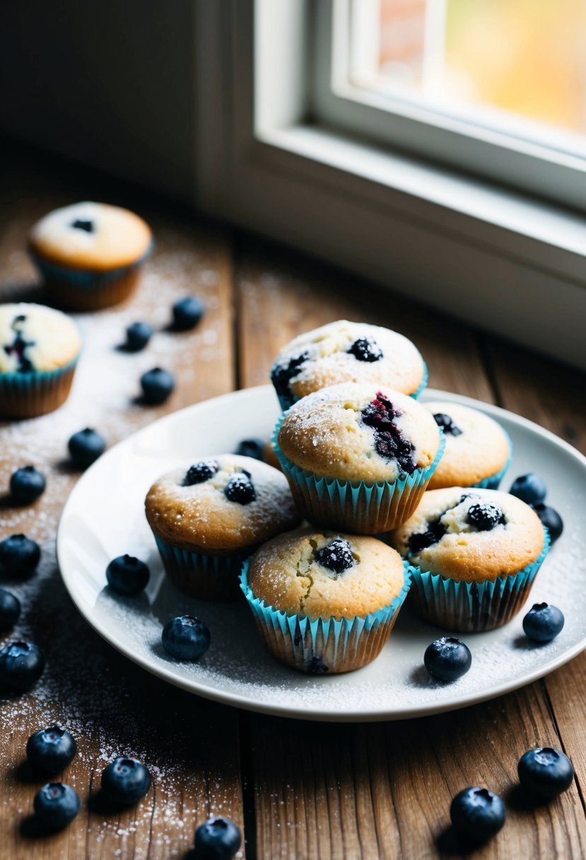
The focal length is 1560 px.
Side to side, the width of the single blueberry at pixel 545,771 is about 19 mm.
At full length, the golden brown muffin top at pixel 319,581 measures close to 65 mm.
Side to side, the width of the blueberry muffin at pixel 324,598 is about 66 mm.
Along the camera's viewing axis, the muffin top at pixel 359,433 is 667 mm out.
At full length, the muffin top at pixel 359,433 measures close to 68 mm.
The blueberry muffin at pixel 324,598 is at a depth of 642 mm.
